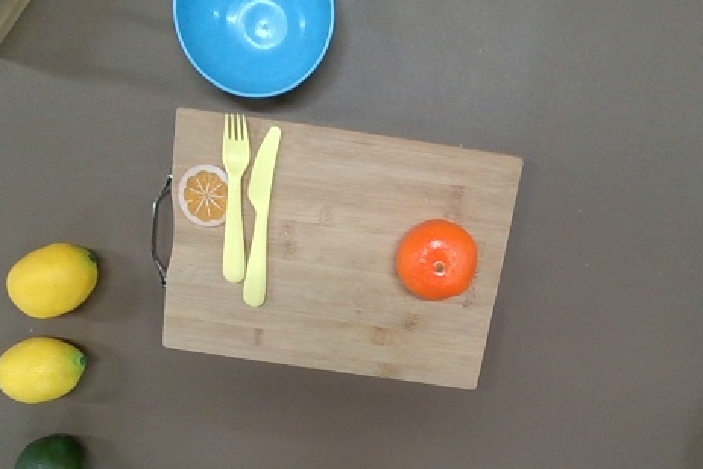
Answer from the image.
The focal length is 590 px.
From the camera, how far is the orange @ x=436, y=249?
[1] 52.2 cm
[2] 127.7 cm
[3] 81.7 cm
1

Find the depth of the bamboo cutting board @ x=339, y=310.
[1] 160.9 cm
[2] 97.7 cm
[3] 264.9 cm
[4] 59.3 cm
4

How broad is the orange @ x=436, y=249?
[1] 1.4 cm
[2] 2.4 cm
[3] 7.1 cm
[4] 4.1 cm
3

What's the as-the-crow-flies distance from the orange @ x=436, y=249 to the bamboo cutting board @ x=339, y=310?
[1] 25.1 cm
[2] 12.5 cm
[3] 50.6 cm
2

